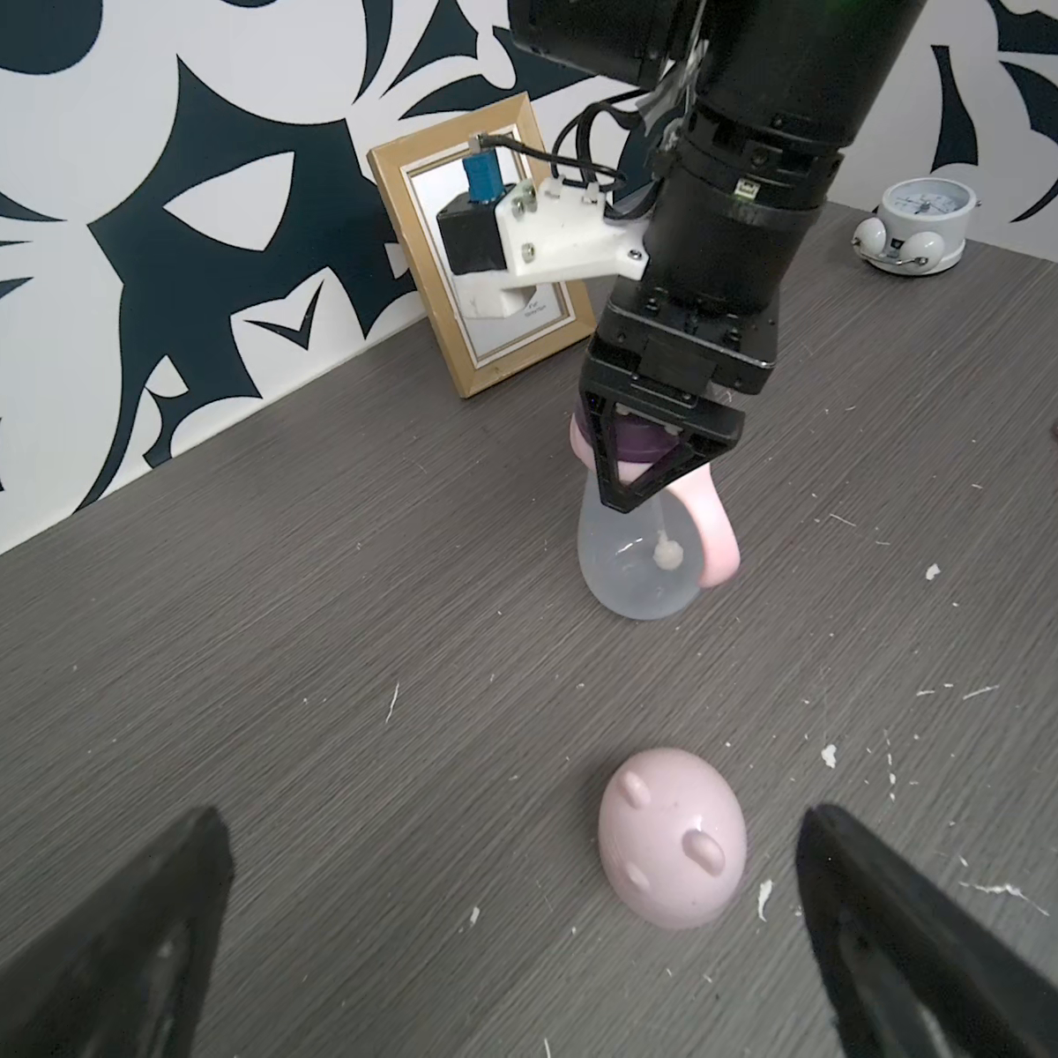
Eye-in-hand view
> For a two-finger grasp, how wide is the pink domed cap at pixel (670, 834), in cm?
Something like 6.4 centimetres.
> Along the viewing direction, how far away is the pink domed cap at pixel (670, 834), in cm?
Around 24.5 centimetres.
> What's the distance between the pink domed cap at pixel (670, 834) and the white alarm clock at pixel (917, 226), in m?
I get 0.563 metres.
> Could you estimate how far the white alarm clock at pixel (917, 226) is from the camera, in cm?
The camera is 53.9 centimetres from the white alarm clock at pixel (917, 226).
